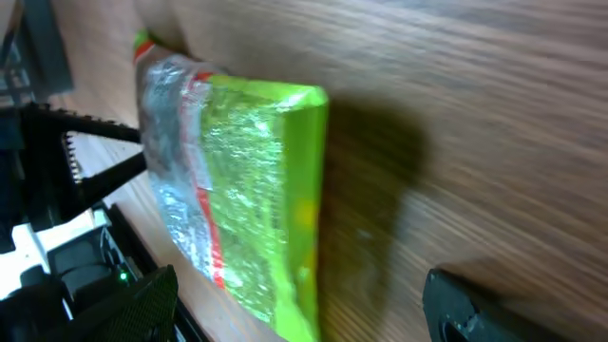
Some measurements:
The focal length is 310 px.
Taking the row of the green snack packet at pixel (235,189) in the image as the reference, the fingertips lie below it.
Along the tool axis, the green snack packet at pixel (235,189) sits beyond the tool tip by 3.1 centimeters.
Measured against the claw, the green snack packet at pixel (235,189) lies left.
